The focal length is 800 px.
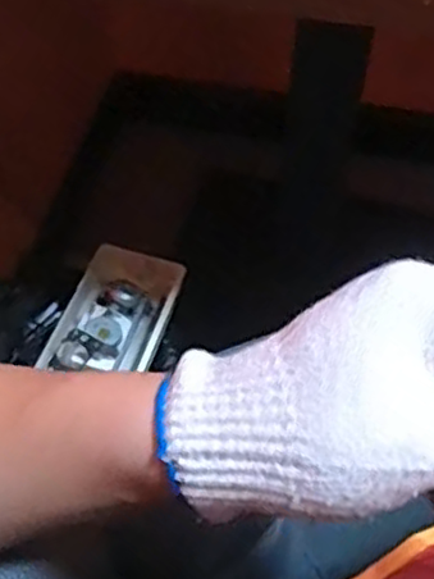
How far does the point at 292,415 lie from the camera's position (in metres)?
0.26

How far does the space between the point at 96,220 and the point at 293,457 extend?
1.26m

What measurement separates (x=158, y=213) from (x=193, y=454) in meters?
1.26

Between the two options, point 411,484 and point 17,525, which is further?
point 17,525

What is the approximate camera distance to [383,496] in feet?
0.86

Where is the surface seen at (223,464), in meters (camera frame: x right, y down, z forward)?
(0.002, 0.058, 0.272)

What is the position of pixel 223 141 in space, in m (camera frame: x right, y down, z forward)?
(0.011, -0.276, 1.483)

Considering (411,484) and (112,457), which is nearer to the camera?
(411,484)

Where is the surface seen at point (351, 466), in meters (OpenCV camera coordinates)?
(0.042, 0.055, 0.257)

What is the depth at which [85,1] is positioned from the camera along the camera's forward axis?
985 mm

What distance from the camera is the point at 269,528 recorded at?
0.47 metres

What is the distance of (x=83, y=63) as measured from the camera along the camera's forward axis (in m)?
1.06

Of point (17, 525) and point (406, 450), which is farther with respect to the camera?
point (17, 525)

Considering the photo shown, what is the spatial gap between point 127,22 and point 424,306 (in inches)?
36.72

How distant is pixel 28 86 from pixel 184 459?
785mm

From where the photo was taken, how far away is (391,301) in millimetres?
271

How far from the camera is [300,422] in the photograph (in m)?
0.26

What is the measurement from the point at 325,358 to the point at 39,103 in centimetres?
82.6

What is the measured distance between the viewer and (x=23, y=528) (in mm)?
314

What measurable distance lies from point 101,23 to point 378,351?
89.0cm

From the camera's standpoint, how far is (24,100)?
96.6 cm
